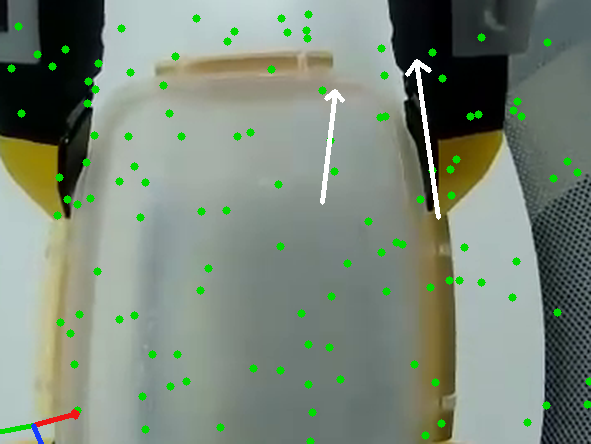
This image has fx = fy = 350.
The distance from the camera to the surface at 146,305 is one hundred thirty-four millimetres.
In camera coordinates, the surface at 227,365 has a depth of one hundred thirty-one millimetres.
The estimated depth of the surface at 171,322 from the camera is one hundred thirty-four millimetres.
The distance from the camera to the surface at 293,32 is two hundred eighteen millimetres.
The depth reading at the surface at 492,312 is one hundred fifty-six millimetres.
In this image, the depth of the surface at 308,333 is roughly one hundred thirty-six millimetres.
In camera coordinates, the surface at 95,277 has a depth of one hundred thirty-three millimetres.
